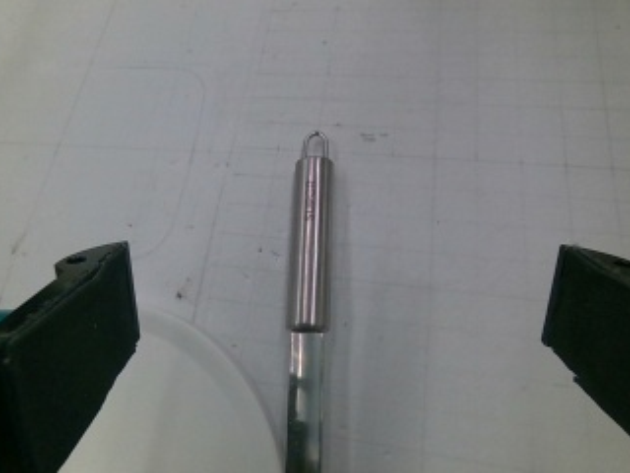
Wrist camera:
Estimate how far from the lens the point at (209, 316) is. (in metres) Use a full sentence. The camera sees the point at (209, 316) at a depth of 0.235 m.
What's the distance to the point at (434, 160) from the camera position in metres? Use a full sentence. In this image, the depth of the point at (434, 160) is roughly 0.256 m.
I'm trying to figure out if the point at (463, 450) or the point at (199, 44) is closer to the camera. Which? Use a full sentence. Of the point at (463, 450) and the point at (199, 44), nearest the camera position is the point at (463, 450).
